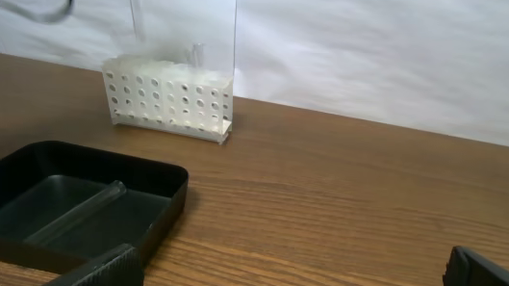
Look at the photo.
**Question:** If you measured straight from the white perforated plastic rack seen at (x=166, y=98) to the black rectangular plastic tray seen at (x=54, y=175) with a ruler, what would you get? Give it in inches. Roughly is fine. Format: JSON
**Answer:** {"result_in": 7}

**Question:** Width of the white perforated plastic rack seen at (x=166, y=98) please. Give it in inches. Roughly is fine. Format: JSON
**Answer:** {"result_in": 4}

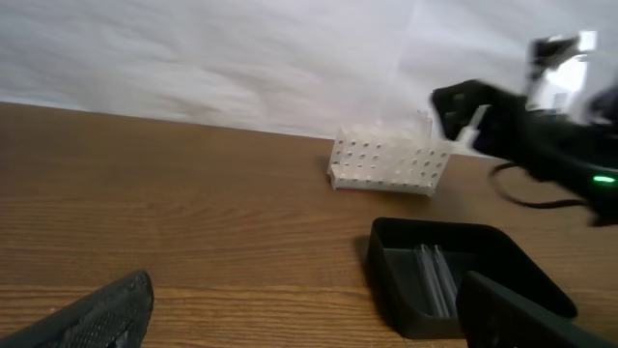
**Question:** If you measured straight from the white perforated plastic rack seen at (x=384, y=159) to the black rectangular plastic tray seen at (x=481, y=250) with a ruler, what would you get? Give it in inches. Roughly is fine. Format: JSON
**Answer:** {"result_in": 7}

